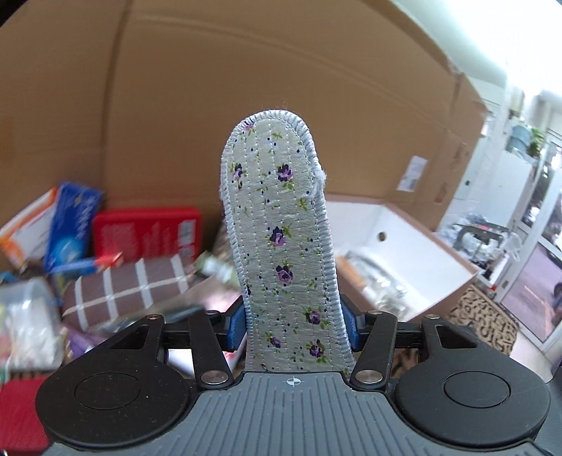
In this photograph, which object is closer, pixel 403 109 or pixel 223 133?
pixel 223 133

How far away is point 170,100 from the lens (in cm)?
24.2

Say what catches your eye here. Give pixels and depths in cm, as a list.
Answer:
- blue box [70, 227]: 22.2 cm
- white-lined cardboard box [414, 245]: 49.2 cm
- grey floral insole [281, 231]: 10.6 cm
- red pack [147, 231]: 27.8 cm
- patterned rug [484, 322]: 44.7 cm
- tall cardboard wall [246, 88]: 27.8 cm

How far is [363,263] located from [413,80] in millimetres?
368

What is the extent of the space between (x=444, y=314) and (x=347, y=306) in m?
0.36

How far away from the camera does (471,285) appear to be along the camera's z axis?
0.59 meters

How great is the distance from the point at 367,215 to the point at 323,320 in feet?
1.53

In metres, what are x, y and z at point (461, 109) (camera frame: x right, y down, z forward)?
(0.452, -0.346, 0.529)

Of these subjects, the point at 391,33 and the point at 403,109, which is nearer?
the point at 391,33

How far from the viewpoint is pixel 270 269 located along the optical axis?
0.11 m

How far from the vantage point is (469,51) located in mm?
1397

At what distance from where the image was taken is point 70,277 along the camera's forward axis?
0.21 meters

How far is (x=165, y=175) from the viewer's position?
0.957 feet

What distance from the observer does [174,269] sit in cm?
24.7

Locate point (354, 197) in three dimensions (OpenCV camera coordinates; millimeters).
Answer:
(122, -81, 497)

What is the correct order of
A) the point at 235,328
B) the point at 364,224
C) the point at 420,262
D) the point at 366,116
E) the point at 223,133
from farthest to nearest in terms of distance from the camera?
the point at 364,224
the point at 420,262
the point at 366,116
the point at 223,133
the point at 235,328

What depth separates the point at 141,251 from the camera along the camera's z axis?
279mm

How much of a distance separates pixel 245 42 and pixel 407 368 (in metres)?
0.47
